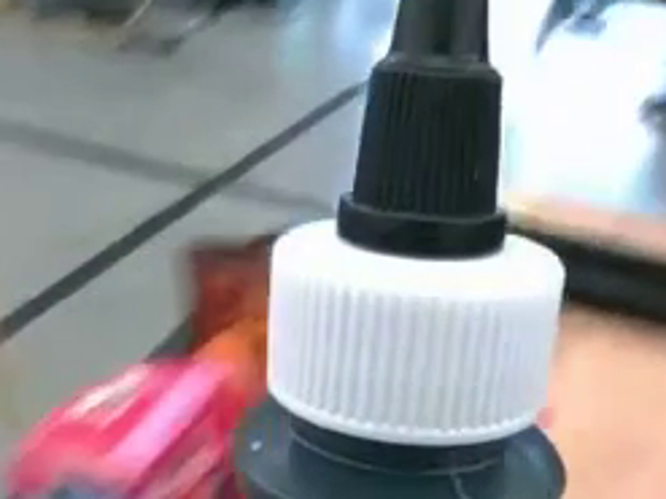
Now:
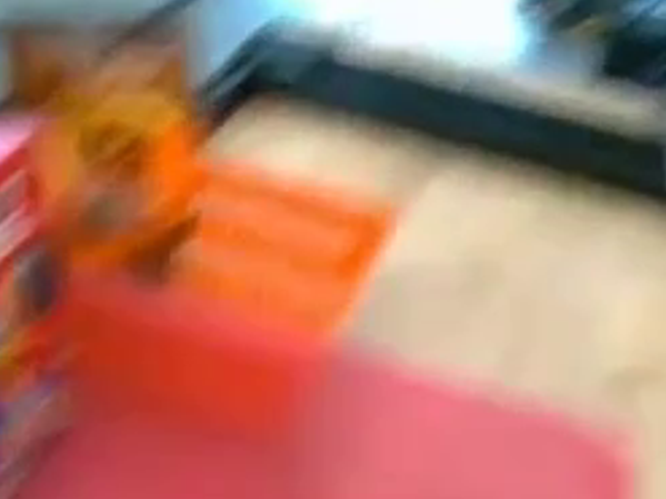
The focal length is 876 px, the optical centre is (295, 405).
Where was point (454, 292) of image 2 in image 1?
[602, 470]
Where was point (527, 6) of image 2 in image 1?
[651, 112]
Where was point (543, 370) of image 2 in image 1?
out of view
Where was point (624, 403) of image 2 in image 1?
out of view
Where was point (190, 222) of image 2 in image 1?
hidden
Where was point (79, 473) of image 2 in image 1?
out of view
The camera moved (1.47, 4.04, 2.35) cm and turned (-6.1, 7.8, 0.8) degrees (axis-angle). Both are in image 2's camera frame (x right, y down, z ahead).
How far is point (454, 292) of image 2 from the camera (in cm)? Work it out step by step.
Same point in image 1: (602, 470)
Lens distortion: small
With the camera's turn undone = (602, 470) rotated by (6.1, -7.8, -0.8) degrees = (473, 372)
Parallax in y = 372 - 292 = 80 px
Pixels from centre = 372 - 405 = -33 px
Depth = (focal length * move down - pixels from centre * move ahead) / parallax = (876 * 4.04 - (-33) * 2.35) / 80 = (3539.04 - (-77.55)) / 80 = 3616.59 / 80 = 45.2 cm
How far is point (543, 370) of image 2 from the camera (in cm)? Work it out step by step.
Same point in image 1: out of view, so can't triangulate
Depth by eye ≈ 40.5 cm
